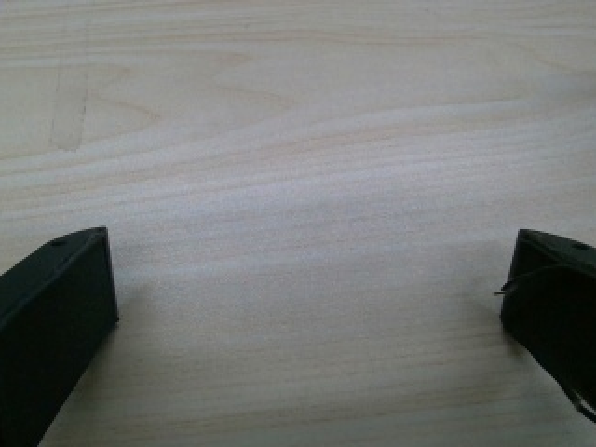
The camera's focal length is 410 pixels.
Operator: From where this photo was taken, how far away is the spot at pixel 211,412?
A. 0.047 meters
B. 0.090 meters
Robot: B
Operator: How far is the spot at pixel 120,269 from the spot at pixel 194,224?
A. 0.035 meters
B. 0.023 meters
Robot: B
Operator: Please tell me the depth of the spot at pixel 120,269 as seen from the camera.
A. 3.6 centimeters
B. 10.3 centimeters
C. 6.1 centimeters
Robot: B
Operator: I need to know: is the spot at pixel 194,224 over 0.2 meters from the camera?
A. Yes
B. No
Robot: B
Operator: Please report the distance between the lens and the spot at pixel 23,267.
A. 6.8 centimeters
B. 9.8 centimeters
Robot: A
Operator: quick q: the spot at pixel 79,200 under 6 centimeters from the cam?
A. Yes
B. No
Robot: B
